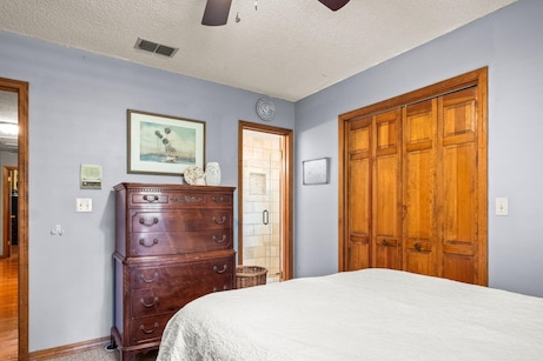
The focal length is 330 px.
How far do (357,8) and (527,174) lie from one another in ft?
5.14

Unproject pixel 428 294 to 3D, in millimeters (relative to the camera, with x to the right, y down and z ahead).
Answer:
(782, 571, 1605)

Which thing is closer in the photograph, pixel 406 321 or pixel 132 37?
pixel 406 321

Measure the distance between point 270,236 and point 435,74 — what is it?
11.5 feet

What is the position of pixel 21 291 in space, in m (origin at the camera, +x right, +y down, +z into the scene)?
(-1.93, 0.86, 2.57)

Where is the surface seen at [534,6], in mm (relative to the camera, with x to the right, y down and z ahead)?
(1677, -1102, 2176)

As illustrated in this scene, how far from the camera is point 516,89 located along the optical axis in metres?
2.22

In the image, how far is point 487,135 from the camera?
2360mm

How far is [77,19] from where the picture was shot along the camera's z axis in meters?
2.51

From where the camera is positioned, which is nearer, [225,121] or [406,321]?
[406,321]

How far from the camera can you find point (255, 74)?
3459 mm

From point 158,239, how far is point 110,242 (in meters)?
0.62

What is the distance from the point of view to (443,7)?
2.32 m

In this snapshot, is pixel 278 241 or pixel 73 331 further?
pixel 278 241

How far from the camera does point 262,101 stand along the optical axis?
400cm

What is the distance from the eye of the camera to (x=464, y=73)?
2.53 metres

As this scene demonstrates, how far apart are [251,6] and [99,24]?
45.3 inches

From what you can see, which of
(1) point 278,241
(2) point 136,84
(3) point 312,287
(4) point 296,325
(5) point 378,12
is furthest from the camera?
(1) point 278,241

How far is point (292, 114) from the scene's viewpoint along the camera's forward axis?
4.31 metres

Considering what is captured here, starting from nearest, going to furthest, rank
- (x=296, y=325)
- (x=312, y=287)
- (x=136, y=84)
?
(x=296, y=325), (x=312, y=287), (x=136, y=84)

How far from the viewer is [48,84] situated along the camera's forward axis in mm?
2822

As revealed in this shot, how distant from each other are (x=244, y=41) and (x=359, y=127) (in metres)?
1.45

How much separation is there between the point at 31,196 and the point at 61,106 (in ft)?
2.56
